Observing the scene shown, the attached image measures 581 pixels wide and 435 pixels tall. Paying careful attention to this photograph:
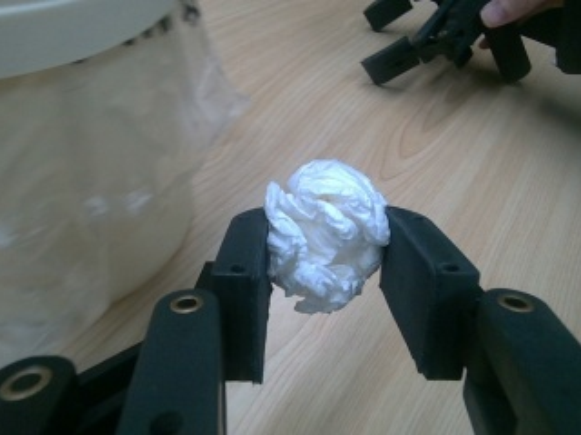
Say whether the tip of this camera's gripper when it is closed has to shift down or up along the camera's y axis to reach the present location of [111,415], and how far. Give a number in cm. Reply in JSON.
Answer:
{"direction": "down", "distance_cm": 2.3}

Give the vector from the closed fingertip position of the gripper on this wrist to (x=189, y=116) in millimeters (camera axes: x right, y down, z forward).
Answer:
(-47, -45, 34)

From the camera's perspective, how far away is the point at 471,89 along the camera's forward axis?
0.337 m

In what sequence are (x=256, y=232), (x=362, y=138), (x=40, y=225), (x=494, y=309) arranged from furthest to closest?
(x=362, y=138) → (x=40, y=225) → (x=256, y=232) → (x=494, y=309)

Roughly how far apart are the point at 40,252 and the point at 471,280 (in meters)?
0.120

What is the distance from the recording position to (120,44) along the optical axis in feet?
0.340

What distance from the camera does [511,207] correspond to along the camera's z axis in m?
0.254

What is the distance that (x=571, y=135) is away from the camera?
31.1cm

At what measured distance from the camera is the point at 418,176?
263 mm

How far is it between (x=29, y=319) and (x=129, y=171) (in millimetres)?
76

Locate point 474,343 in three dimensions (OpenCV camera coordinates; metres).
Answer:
(0.034, 0.023, 0.073)

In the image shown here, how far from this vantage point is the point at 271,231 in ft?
0.321

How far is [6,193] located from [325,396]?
0.461 feet

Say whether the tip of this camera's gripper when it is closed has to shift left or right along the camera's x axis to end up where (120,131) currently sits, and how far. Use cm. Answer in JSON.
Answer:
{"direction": "left", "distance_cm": 5.8}

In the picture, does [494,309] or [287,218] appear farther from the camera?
[287,218]

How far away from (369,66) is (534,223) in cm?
16.5

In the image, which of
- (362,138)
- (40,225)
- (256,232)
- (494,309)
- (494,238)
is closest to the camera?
(494,309)

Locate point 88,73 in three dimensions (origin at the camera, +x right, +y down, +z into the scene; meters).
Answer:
(-0.051, -0.037, 0.099)

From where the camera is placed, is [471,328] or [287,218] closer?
[471,328]

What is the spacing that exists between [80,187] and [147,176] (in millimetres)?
22

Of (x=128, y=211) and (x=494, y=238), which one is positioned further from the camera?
(x=494, y=238)

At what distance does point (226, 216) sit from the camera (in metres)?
0.223

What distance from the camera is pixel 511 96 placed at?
0.338 m

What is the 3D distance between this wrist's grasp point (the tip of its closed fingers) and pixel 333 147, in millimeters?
168

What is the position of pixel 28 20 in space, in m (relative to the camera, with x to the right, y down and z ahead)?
(-0.056, -0.042, 0.083)

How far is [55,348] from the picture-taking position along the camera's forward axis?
0.540 ft
